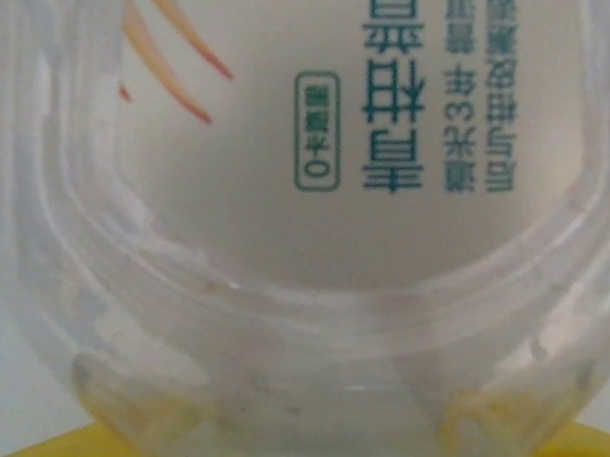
depth from camera for point x=599, y=403
Round it. Reply in plain English.
Answer: Around 9 cm.
depth from camera for point x=54, y=432
Round it. Reply in plain English.
Answer: Around 10 cm.
depth from camera for point x=379, y=446
Round it. Reply in plain English.
Answer: Around 6 cm.
depth from camera for point x=19, y=386
Round it. Reply in plain English.
Answer: Around 10 cm.
depth from camera for point x=368, y=422
Round it. Reply in plain English.
Answer: Around 6 cm.
